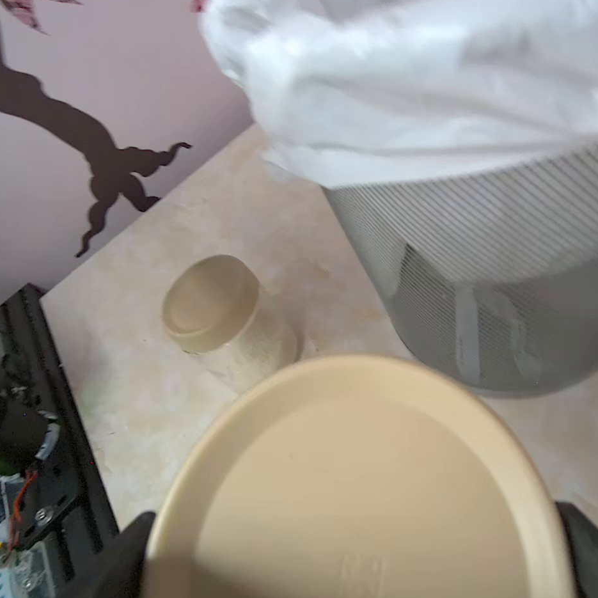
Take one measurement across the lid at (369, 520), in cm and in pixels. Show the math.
Physical size ≈ 8.0 cm
Endpoints: (155, 520), (561, 520)
Size in the image = 561 - 155 = 406 px
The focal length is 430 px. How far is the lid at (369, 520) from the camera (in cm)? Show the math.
Depth = focal length * physical size / size in the image = 430 * 8.0 / 406 = 8.5 cm
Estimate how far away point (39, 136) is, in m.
0.611
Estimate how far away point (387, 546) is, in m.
0.084
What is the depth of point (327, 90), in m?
0.150
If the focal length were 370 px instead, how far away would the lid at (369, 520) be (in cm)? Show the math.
Depth = focal length * physical size / size in the image = 370 * 8.0 / 406 = 7.3 cm
